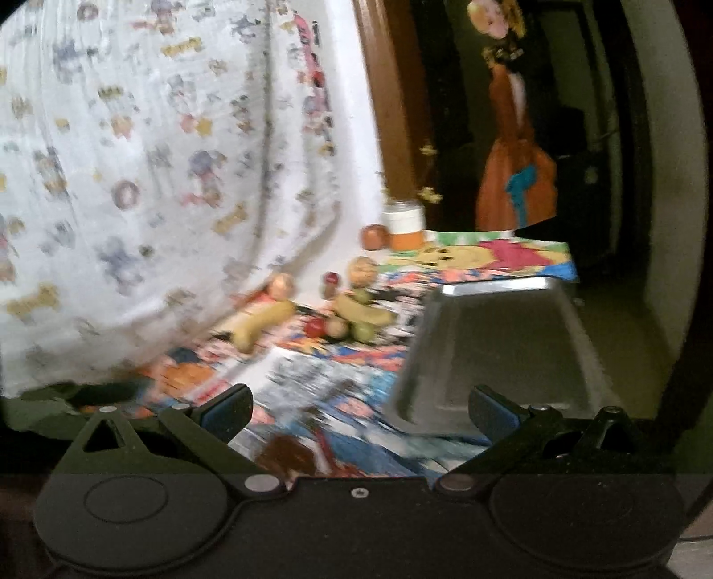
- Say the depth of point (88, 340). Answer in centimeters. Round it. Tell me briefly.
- About 29 cm.
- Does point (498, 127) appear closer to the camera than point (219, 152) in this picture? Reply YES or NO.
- NO
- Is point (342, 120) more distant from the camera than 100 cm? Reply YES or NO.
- NO
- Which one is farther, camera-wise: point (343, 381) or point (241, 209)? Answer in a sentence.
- Point (241, 209) is farther.
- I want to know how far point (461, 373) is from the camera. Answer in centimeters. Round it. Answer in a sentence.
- It's roughly 32 cm from the lens.
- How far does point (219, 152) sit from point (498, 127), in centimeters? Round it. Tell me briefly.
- About 95 cm apart.
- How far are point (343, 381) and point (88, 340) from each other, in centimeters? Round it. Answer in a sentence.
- It's about 31 cm.
